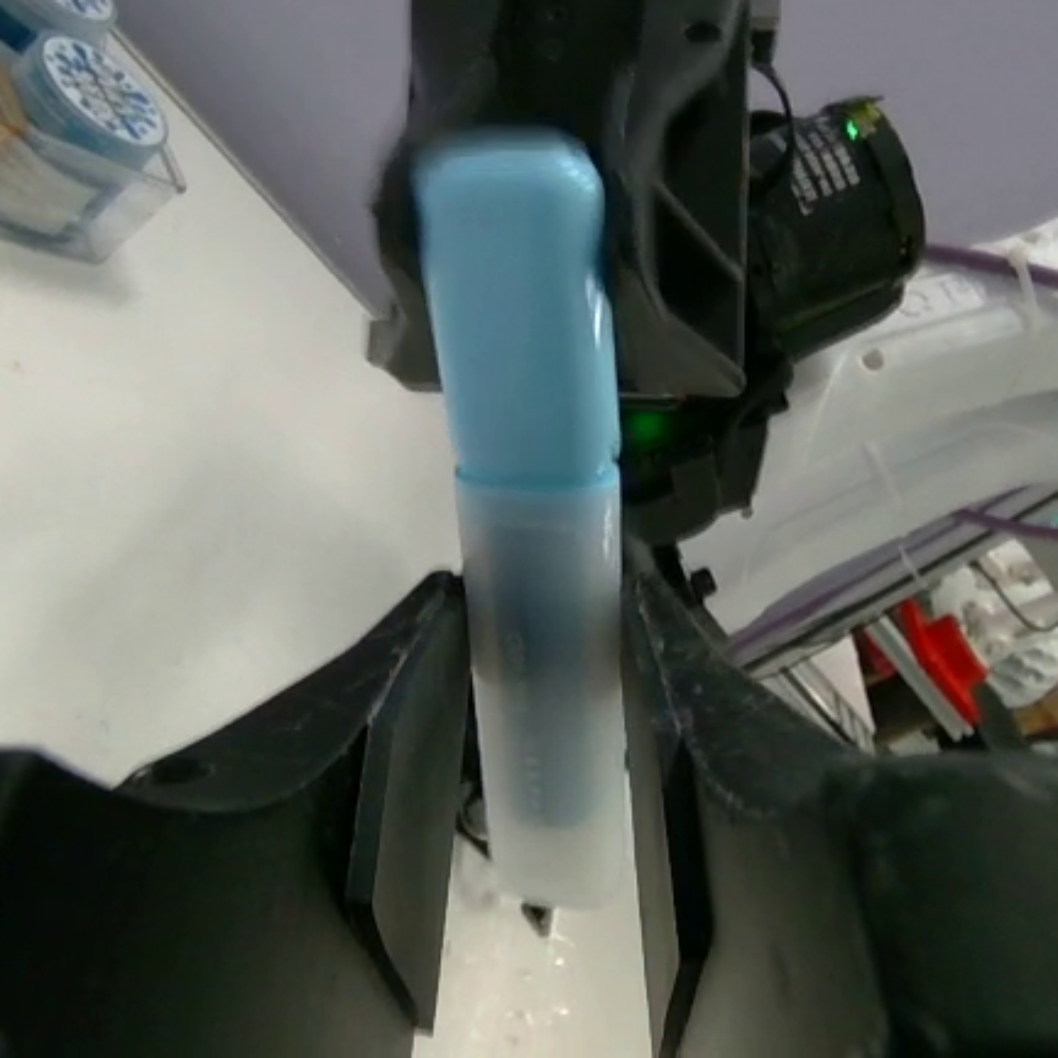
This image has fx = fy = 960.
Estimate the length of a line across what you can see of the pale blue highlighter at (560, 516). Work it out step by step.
Physical span: about 2.2 cm
Opposite edges: (461, 526), (617, 511)
Span in pixels = sqrt((617 - 461)^2 + (526 - 511)^2) = 157 px
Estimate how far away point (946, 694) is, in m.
1.411
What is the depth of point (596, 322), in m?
0.125
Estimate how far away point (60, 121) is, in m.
0.399
